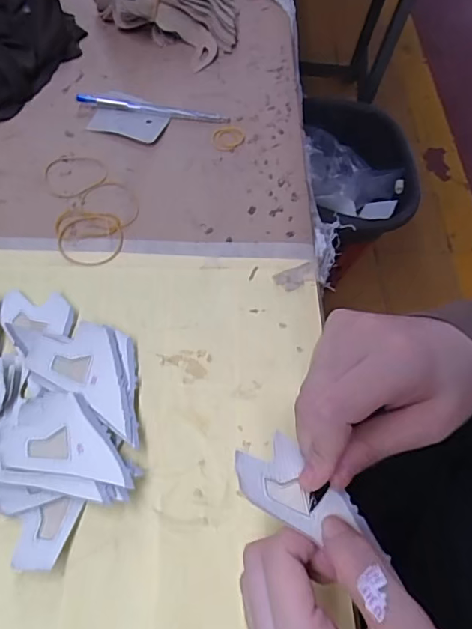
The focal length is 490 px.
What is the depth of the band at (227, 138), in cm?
45.0
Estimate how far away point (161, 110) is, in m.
0.450
